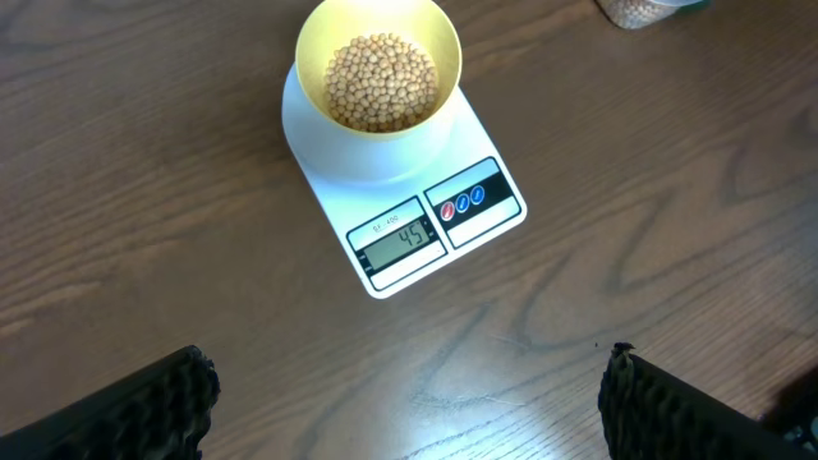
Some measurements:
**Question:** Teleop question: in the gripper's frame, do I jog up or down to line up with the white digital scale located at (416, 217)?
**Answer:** Down.

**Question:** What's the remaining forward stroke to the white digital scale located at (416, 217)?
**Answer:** Approximately 24.2 cm.

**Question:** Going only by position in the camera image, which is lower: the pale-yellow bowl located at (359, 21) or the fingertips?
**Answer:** The fingertips.

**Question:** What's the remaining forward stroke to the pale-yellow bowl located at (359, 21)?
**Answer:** Approximately 29.7 cm.

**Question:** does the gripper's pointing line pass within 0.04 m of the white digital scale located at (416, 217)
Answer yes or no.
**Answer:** No.

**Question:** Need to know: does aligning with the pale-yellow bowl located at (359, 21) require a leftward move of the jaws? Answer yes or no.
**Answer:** Yes.

